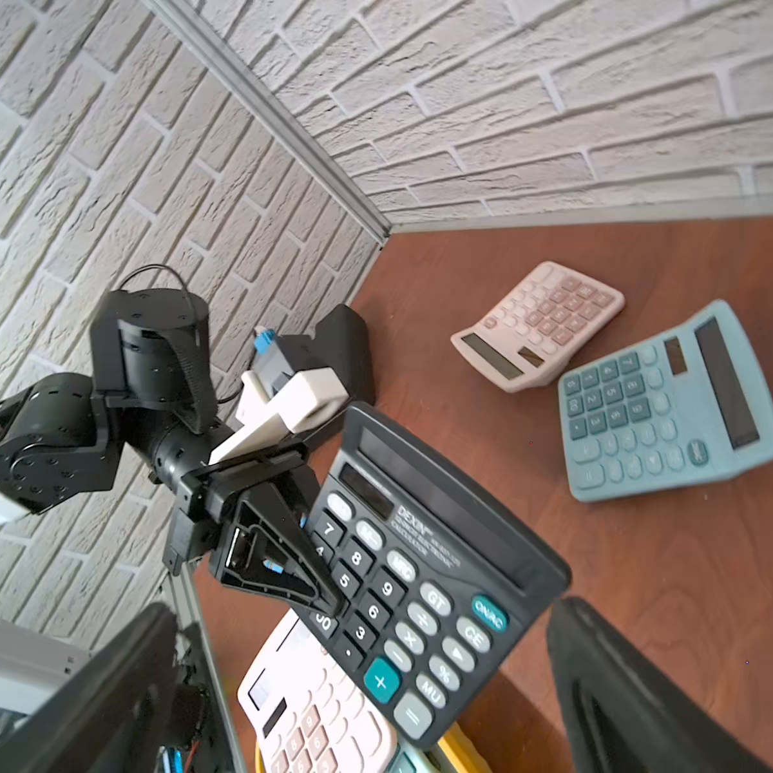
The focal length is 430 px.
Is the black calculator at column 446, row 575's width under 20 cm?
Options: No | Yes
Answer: Yes
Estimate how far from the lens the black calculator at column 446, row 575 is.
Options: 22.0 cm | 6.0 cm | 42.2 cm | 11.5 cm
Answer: 22.0 cm
